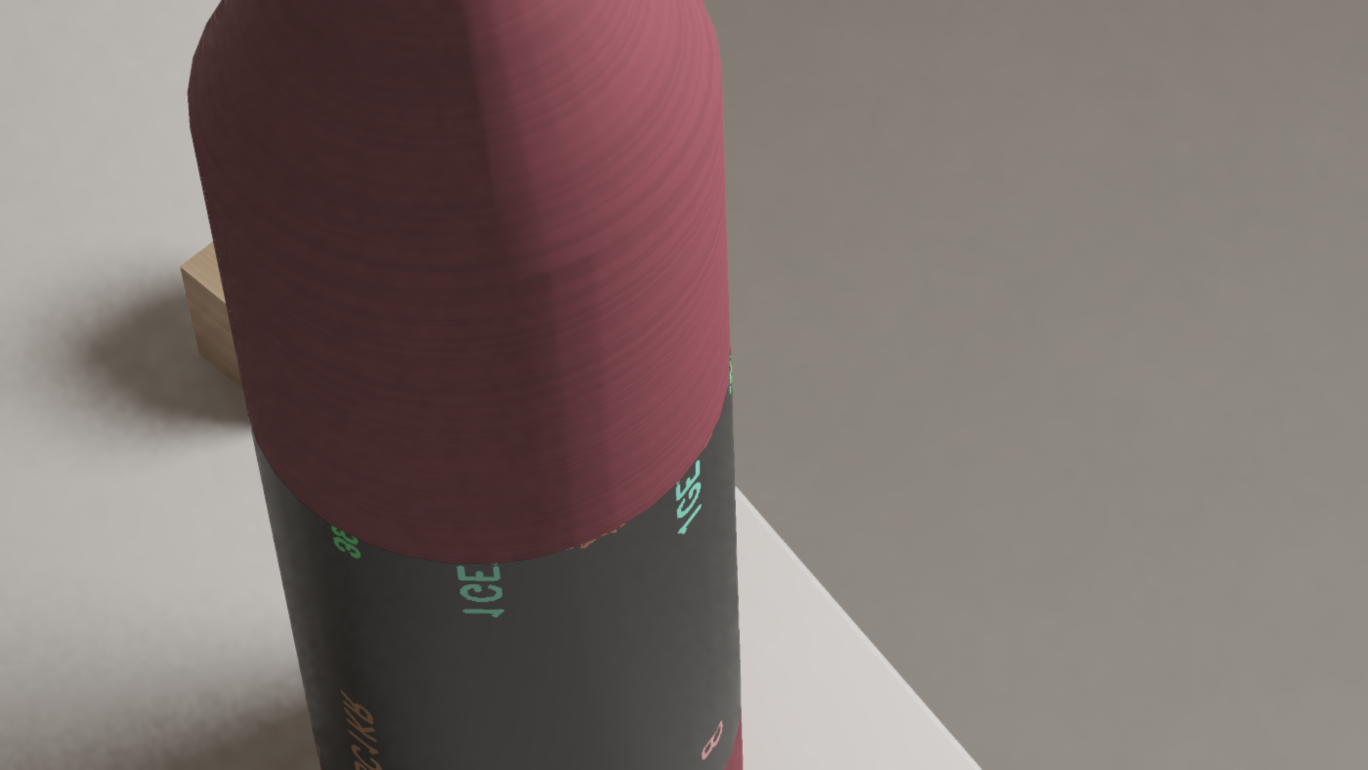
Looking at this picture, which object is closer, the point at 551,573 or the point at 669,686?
the point at 551,573

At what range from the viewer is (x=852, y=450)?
1689 mm

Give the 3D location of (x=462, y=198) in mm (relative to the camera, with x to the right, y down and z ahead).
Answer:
(-34, -29, 589)

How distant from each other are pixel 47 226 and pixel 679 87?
337 millimetres

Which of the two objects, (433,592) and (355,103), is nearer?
(355,103)

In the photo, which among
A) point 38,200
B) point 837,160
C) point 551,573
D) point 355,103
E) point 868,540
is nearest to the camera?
point 355,103

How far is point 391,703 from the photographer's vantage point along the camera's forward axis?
2.307ft

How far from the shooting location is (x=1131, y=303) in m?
1.74

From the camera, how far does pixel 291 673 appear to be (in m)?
0.83

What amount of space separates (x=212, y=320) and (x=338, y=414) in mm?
237

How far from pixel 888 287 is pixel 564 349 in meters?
1.14

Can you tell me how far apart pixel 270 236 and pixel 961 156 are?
3.961 ft

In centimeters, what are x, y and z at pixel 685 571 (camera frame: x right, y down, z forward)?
(0.0, 3.4, 69.0)

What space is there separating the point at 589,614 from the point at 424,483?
53 mm

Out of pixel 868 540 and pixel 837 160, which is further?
pixel 837 160

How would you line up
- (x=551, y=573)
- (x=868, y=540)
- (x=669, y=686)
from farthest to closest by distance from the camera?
(x=868, y=540) → (x=669, y=686) → (x=551, y=573)

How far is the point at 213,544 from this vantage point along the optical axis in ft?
2.79

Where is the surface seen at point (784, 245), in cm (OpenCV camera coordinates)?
(4.7, -6.5, 176.1)

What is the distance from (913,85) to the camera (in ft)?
5.96

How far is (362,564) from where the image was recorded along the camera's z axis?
66.8cm

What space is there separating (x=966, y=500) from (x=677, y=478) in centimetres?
101.4

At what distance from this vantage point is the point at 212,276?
854 mm

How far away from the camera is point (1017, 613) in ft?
5.37
